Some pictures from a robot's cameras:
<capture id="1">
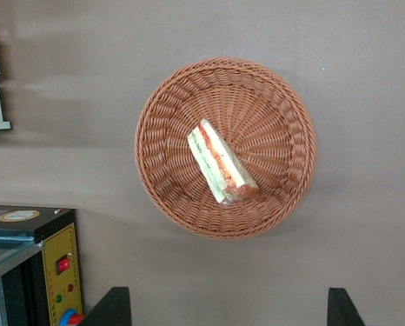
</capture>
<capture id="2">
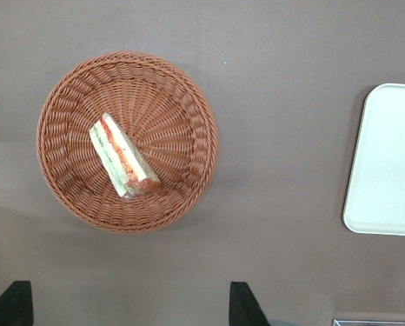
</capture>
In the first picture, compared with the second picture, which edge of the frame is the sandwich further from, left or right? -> left
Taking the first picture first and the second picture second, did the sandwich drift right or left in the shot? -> left
